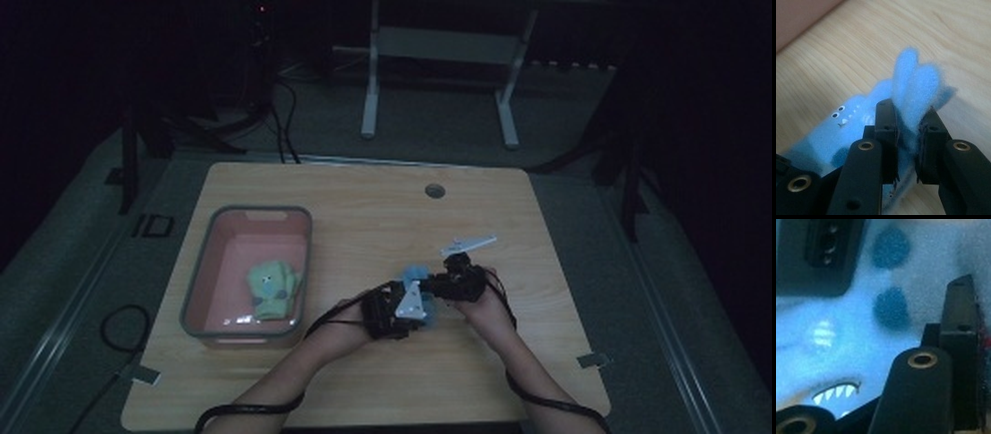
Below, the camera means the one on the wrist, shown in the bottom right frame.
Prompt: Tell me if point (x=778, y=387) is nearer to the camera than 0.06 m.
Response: no

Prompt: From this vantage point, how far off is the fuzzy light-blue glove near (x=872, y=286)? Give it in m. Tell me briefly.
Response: 0.109 m, roughly.

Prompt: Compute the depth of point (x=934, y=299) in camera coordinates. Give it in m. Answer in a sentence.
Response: Its depth is about 0.100 m.

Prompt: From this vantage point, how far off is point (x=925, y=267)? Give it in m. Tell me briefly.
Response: Maybe 0.105 m.

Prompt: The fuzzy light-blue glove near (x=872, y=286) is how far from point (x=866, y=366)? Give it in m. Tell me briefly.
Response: Best guess: 0.023 m.

